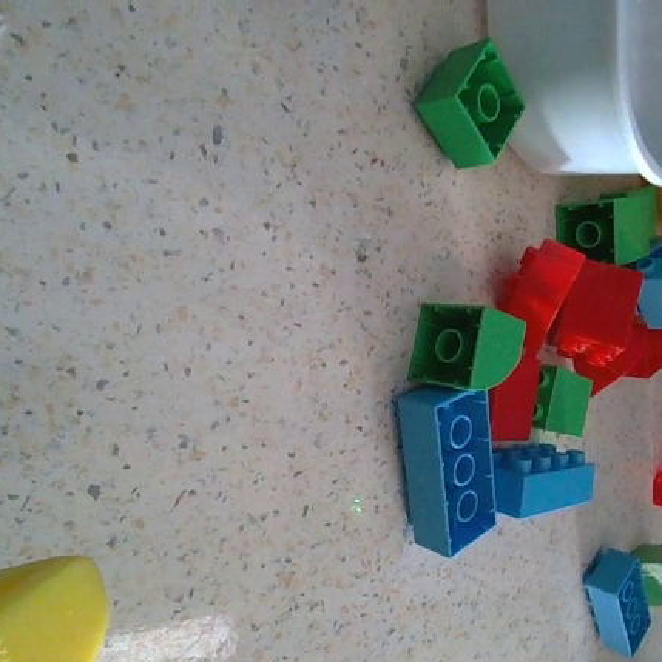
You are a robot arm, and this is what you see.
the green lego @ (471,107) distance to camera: 21.9cm
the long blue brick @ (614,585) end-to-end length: 6.9cm
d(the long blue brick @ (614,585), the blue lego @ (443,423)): 20.0cm
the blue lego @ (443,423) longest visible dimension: 6.7cm
